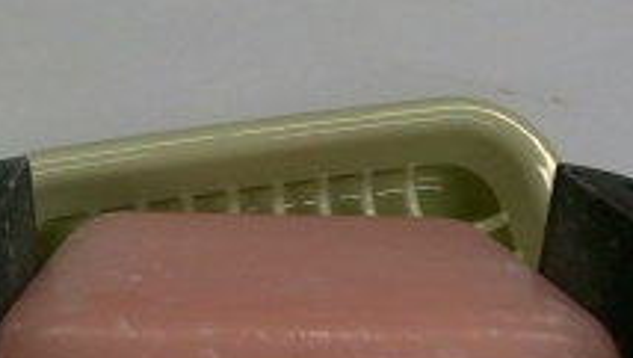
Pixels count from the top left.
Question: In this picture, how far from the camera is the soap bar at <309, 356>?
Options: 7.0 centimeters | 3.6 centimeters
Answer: 7.0 centimeters

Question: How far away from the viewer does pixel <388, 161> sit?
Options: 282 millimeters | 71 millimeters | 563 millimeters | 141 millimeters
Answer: 141 millimeters

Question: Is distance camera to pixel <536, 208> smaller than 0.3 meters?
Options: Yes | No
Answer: Yes

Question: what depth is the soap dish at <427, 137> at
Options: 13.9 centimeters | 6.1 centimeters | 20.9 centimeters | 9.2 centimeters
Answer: 13.9 centimeters

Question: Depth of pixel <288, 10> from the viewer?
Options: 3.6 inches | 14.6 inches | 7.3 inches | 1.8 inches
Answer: 7.3 inches

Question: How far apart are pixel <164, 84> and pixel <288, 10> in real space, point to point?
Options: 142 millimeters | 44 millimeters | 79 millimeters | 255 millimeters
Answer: 44 millimeters

